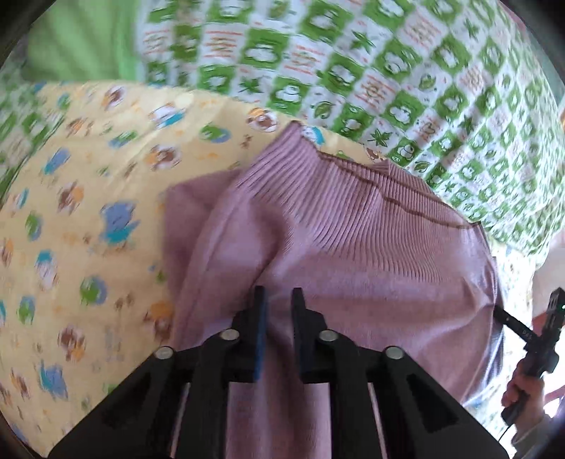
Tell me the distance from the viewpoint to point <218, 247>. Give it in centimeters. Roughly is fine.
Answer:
~13 centimeters.
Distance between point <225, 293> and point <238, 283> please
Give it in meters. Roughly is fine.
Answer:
~0.01 meters.
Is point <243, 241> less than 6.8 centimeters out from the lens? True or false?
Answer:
False.
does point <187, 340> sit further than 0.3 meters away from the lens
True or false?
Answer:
False.
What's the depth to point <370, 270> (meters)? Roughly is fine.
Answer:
~0.17 meters.
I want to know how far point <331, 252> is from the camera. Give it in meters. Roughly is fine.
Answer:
~0.17 meters.
